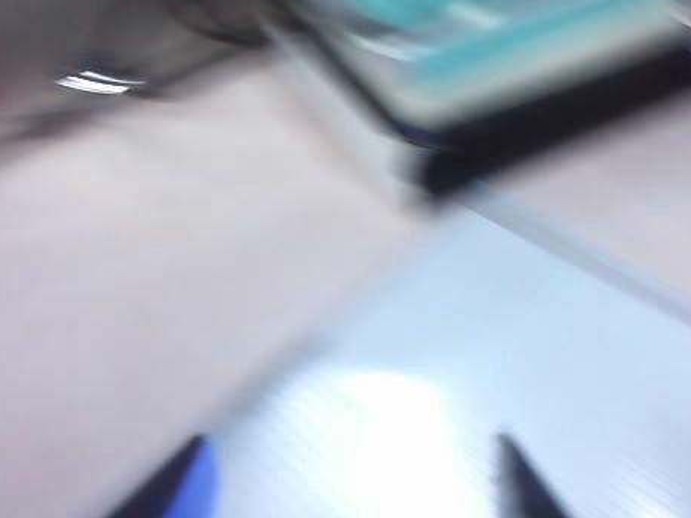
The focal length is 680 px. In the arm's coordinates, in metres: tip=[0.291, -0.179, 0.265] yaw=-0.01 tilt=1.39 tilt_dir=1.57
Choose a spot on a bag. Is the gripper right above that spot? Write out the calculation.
Bag: at (525, 378)
Spot straight below the gripper: below the image
Offset right in the image ≈ 0.054 m
Offset up in the image ≈ 0.174 m
Image right, in the arm's axes = (cos(yaw), sin(yaw)) = (cos(-0.01), sin(-0.01)) = (1.000, -0.010)
Image up, in the arm's axes = (-sin(yaw), cos(yaw)) = (0.010, 1.000)
Move = offset right × image right + offset up × image up = 0.054 × (1.000, -0.010) + 0.174 × (0.010, 1.000) = (0.056, 0.173) m
Target = tip + move = (0.291, -0.179) + (0.056, 0.173) = (0.347, -0.006) m
Length of the move = √(0.056² + 0.173²) = 0.182 m
Lined up (within 0.02 m)? 0.182 ≥ 0.02, so no
